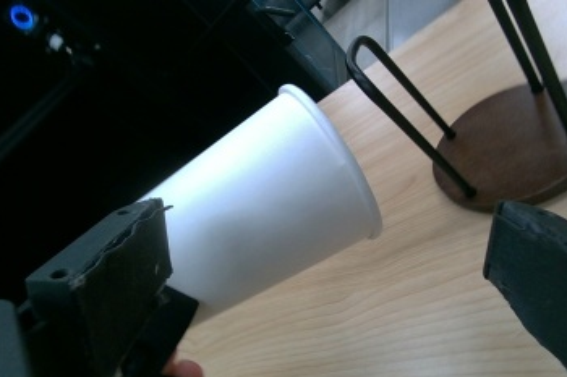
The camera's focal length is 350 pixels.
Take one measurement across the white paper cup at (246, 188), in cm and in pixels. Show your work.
Real size: about 5.9 cm
Edges: (222, 138), (288, 275)
Size in pixels = sqrt((288 - 222)^2 + (275 - 138)^2) = 152 px
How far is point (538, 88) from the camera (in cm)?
24.5
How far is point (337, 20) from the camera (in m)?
3.035
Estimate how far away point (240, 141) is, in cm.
13.0
